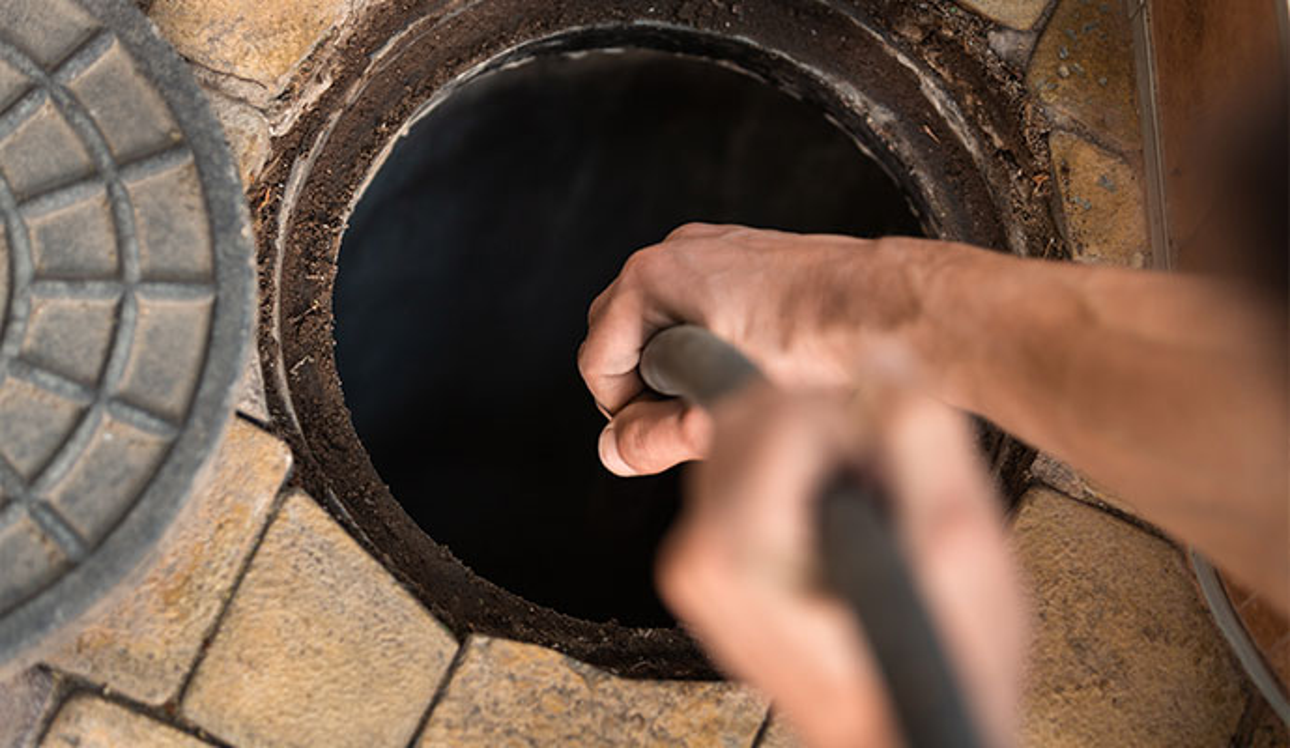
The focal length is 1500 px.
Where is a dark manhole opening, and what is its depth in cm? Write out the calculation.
Location: (530, 281)
Endpoints: (423, 528), (692, 62)
Apparent size = √((692 − 423)² + (528 − 62)²) = 538 px
Actual size ≈ 51.4 cm
Depth = focal length × actual size / apparent size = 1500 × 51.4 / 538 = 143.3 cm
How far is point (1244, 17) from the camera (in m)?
0.97
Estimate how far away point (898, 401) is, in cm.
53.7
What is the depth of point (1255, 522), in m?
0.60
